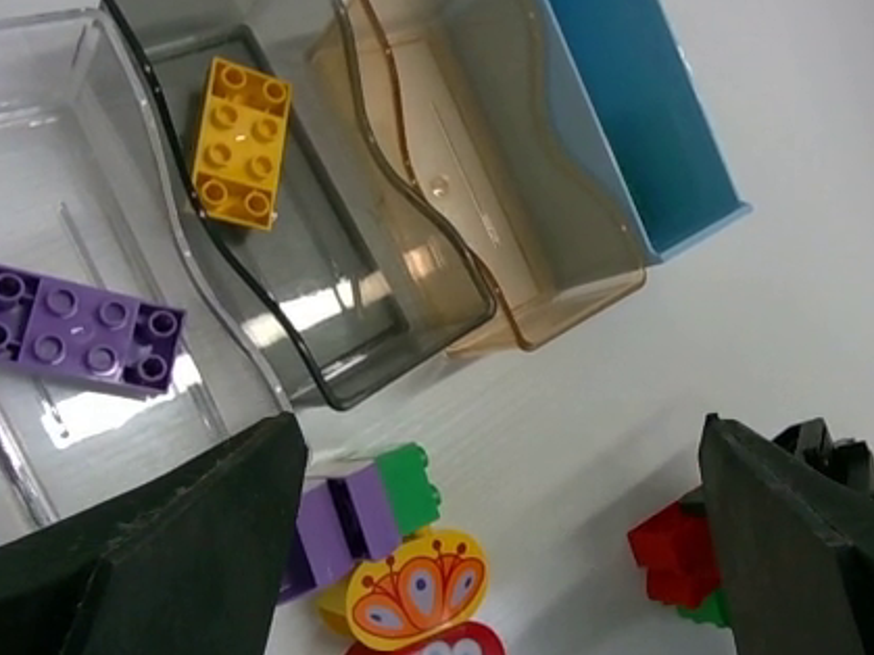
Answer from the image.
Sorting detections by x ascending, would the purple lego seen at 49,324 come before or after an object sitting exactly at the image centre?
before
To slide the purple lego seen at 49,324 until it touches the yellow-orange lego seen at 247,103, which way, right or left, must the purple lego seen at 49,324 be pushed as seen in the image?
right
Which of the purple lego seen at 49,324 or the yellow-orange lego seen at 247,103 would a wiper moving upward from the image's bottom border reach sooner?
the purple lego
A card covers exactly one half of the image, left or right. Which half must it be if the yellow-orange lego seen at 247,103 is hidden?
left
